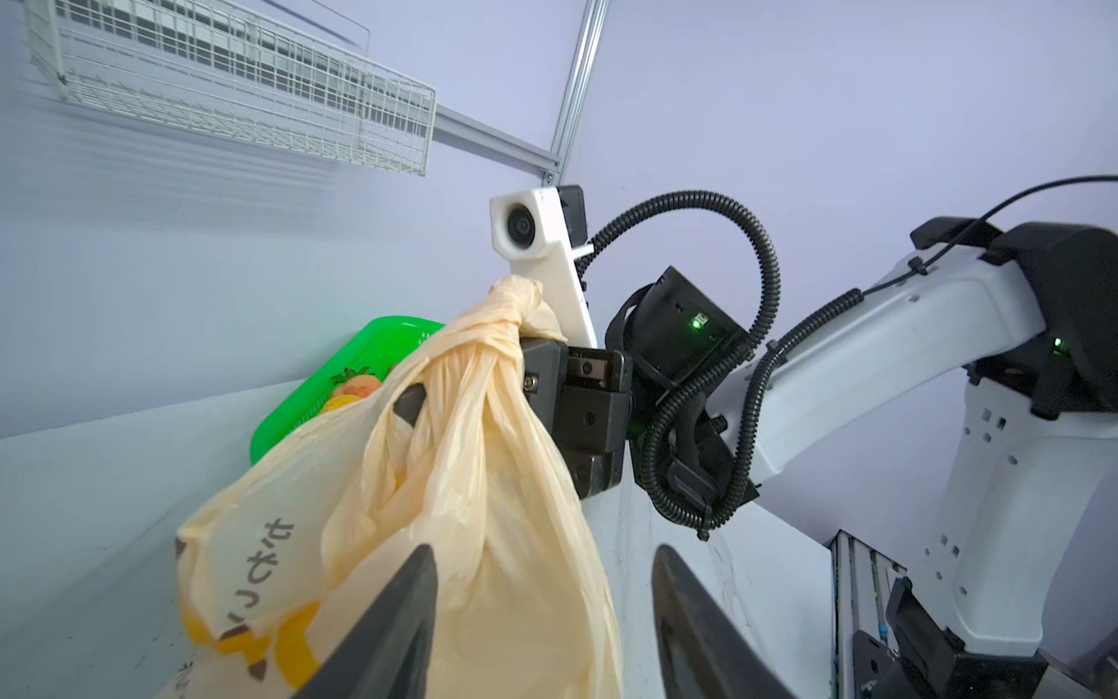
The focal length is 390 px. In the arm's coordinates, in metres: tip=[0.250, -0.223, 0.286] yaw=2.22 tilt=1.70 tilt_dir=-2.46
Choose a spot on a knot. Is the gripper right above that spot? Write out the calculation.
Knot: pixel (499, 329)
Where the gripper would land: below the picture
Error right in the picture ≈ -0.025 m
Error up in the picture ≈ 0.058 m
Picture right, in the arm's axes = (cos(yaw), sin(yaw)) = (cos(2.22), sin(2.22)) = (-0.605, 0.797)
Picture up, in the arm's axes = (-sin(yaw), cos(yaw)) = (-0.797, -0.605)
Move = error right · picture right + error up · picture up = -0.025 · (-0.605, 0.797) + 0.058 · (-0.797, -0.605) = (-0.031, -0.055) m
New position = tip + move = (0.250, -0.223) + (-0.031, -0.055) = (0.219, -0.278) m
Length of the move = √((-0.031)² + (-0.055)²) = 0.063 m
Lined up (within 0.02 m)? 0.063 ≥ 0.02, so no
